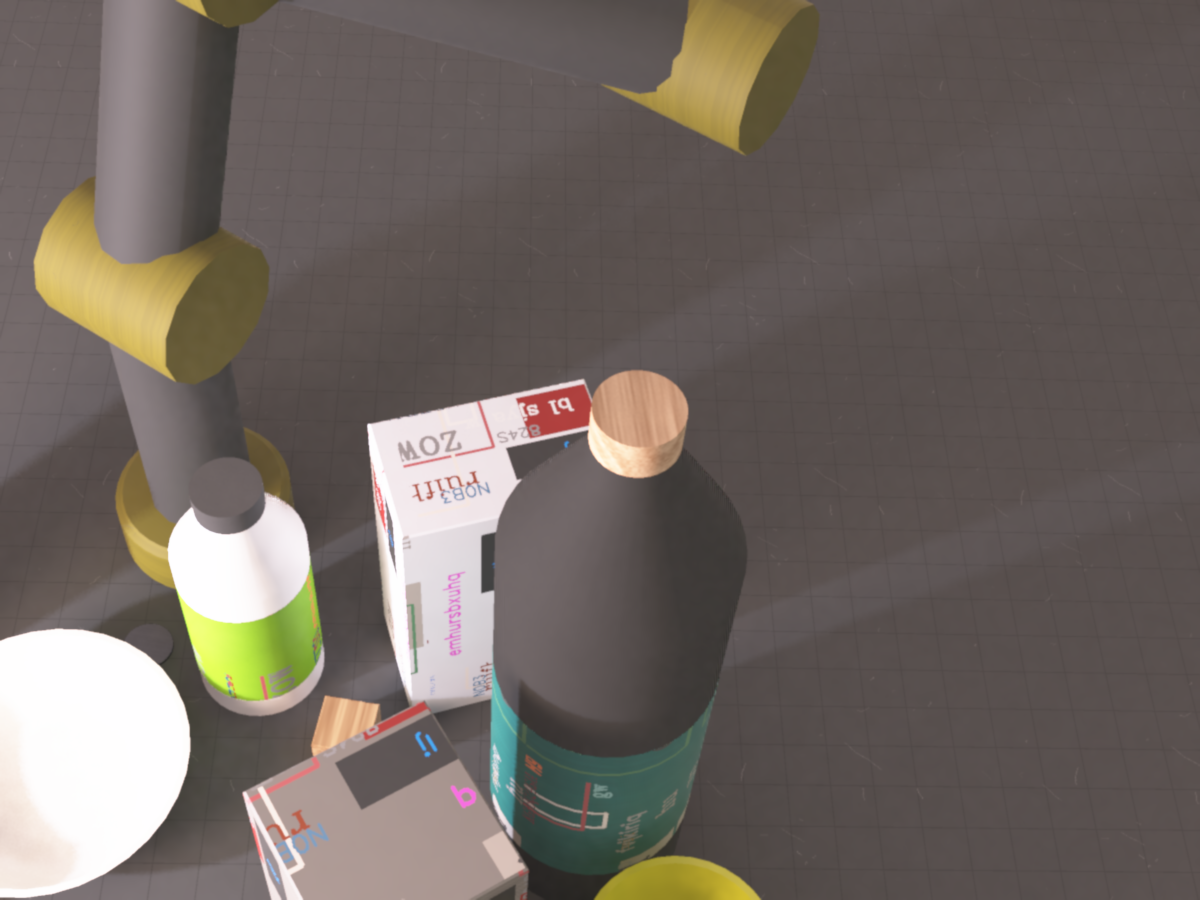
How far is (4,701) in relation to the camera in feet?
2.532

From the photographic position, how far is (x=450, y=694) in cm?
78.3

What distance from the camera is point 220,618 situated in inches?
28.11

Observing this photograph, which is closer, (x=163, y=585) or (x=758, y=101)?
(x=758, y=101)

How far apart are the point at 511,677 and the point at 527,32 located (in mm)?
241

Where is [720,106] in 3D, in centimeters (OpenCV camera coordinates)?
(4.7, -13.4, 65.0)

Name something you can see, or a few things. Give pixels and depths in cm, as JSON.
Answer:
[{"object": "coin", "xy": [152, 642], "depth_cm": 80.4}]

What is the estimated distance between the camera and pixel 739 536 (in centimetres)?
57.7

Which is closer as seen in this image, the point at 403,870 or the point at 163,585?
the point at 403,870

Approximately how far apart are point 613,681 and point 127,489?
34.6cm

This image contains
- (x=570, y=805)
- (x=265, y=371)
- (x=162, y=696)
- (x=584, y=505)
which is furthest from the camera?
(x=265, y=371)

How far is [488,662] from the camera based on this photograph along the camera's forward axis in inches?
30.26

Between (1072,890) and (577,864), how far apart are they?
0.769 feet

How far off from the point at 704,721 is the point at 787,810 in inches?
6.09

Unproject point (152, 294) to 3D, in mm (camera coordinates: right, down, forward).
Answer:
(-176, -61, 657)

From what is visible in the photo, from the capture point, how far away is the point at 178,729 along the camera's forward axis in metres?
0.752

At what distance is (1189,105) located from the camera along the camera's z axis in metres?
1.078

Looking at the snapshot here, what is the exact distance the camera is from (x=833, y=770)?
2.589 ft
